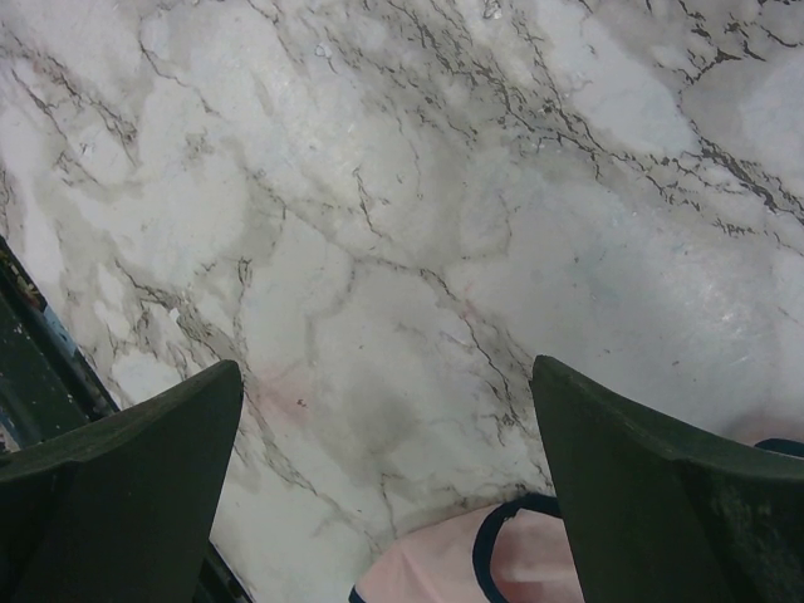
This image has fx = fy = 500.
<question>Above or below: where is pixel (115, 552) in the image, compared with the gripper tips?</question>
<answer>below</answer>
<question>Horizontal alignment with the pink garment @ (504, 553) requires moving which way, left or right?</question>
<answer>right</answer>
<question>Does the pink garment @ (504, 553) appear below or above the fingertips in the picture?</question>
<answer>below</answer>
